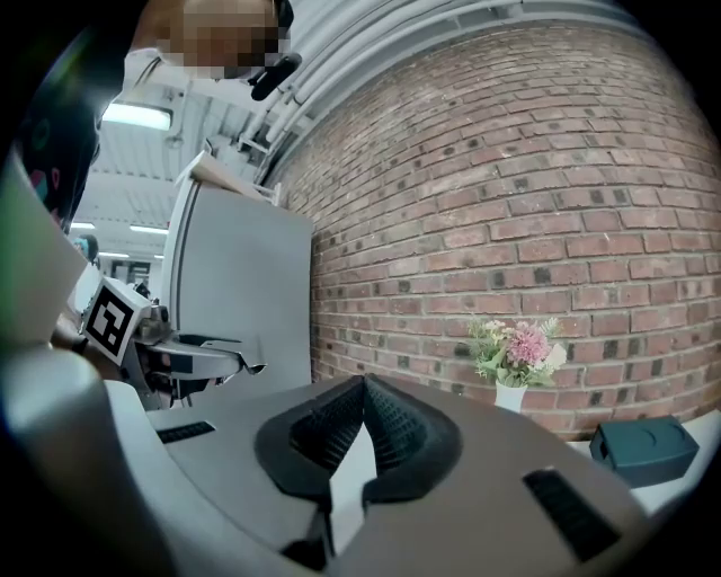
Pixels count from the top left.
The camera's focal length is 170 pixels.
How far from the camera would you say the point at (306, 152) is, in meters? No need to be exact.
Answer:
It's roughly 1.11 m from the lens.
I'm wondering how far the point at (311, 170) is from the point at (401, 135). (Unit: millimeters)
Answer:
I'd say 706 mm.
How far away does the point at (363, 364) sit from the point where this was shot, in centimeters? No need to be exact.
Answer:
Depth: 62 cm.
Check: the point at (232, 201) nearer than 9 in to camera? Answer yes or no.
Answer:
no
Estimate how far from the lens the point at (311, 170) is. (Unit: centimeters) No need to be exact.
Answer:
Approximately 101 cm.
